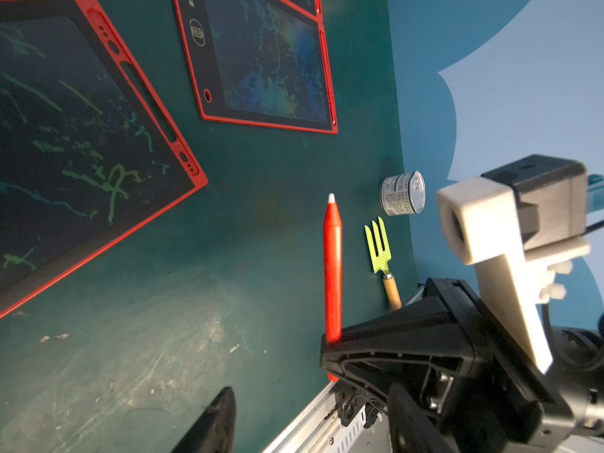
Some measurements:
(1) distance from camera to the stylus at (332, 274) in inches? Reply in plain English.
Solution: Measured from the camera, the stylus at (332, 274) is 5.2 in away.
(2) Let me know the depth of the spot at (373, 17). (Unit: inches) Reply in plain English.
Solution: The camera is separated from the spot at (373, 17) by 19.8 in.
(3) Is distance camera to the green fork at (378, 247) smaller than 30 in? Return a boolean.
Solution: True
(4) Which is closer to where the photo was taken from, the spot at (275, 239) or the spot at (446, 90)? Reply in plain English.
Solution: Comparing the spot at (275, 239) with the spot at (446, 90), the nearer to the camera is the spot at (275, 239).
